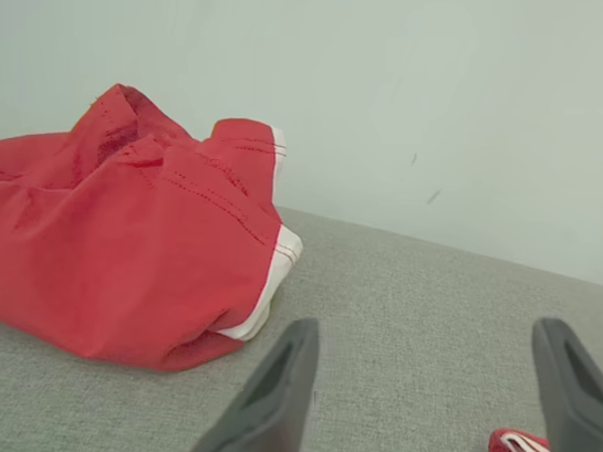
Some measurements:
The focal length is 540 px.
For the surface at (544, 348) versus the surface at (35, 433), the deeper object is the surface at (35, 433).
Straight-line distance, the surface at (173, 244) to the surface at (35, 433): 9 centimeters.
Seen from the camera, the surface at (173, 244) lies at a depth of 26 centimeters.
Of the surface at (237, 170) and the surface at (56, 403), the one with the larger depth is the surface at (237, 170).
